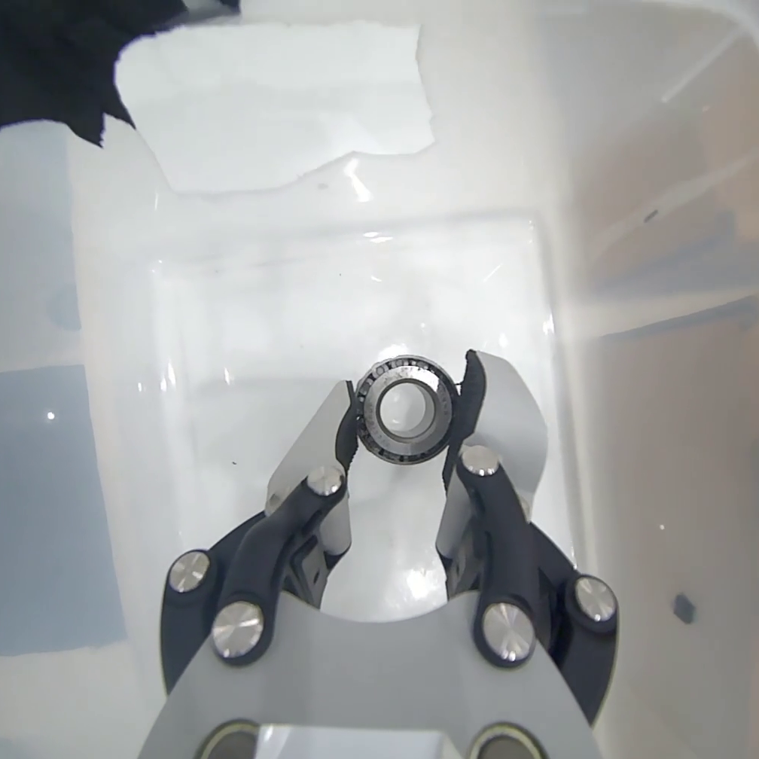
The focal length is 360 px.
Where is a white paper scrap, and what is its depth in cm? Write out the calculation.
Pixel: (281, 106)
Opposite edges: (134, 121), (419, 77)
Apparent size = √((419 − 134)² + (121 − 77)²) = 288 px
Physical size ≈ 6.7 cm
Distance from the camera = focal length × physical size / apparent size = 360 × 6.7 / 288 = 8.4 cm
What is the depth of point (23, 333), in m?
0.143
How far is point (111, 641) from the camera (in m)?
0.145
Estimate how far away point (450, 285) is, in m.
0.154
